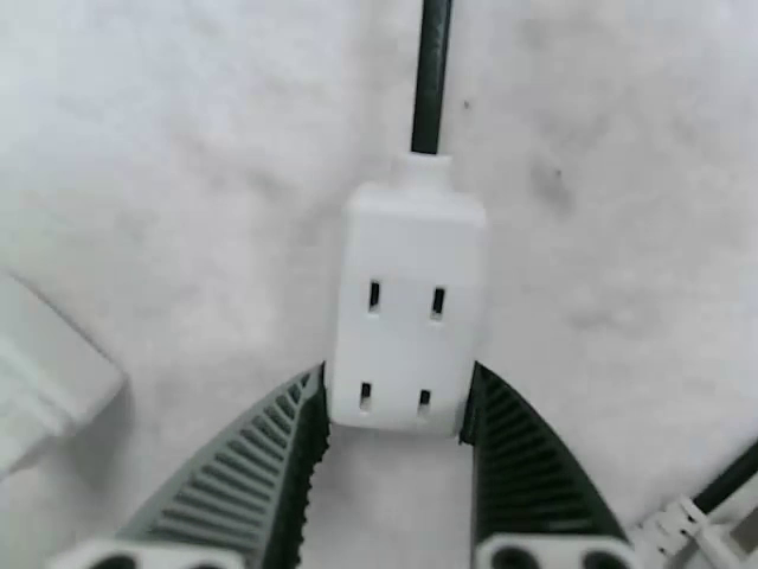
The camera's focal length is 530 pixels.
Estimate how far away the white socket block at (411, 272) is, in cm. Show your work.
Physical size ~ 5.3 cm
Edges: (396, 429), (423, 155)
Size in the image = sqrt((423 - 396)**2 + (429 - 155)**2) = 275 px
Distance = focal length * physical size / size in the image = 530 * 5.3 / 275 = 10.2 cm
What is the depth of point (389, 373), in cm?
10.2
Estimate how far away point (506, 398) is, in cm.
10.8
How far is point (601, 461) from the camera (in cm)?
14.1
